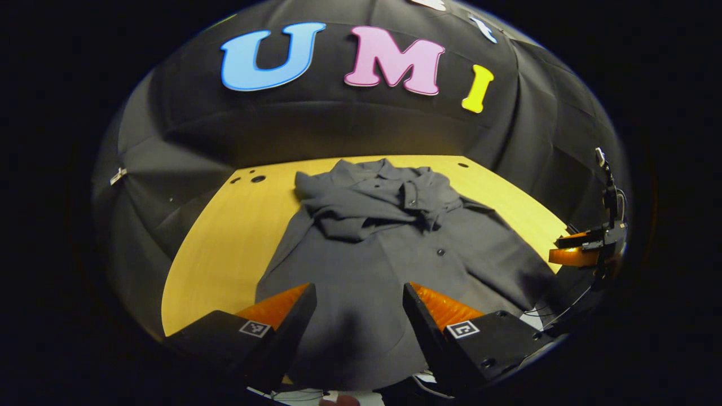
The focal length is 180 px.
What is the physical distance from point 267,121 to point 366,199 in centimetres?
48.5

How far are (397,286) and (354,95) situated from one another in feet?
2.019

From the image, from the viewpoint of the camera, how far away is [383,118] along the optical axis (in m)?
0.597

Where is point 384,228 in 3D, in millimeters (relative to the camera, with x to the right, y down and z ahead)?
(46, 50, 336)

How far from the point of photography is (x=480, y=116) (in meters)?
0.630

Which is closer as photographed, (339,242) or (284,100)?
(339,242)

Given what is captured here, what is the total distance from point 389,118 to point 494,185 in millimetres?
502

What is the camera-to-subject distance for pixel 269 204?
0.420m

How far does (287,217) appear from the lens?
0.378 m

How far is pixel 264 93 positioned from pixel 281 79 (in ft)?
0.247

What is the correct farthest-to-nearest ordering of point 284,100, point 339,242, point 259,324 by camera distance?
point 284,100 → point 339,242 → point 259,324

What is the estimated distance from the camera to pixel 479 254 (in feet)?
0.904

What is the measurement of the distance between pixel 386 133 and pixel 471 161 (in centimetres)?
49.8

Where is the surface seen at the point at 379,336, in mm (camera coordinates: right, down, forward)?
(24, 185, 166)

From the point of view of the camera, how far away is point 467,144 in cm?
77.5

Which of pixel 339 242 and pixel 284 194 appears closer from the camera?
pixel 339 242

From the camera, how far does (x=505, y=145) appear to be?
70.5 centimetres

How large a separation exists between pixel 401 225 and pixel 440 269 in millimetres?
126

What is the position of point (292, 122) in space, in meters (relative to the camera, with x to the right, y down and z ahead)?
(-0.236, -0.328, 0.532)

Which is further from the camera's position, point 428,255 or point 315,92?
point 315,92

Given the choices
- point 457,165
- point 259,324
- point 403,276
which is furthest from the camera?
point 457,165

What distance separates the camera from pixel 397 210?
345mm

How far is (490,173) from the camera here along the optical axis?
0.664m
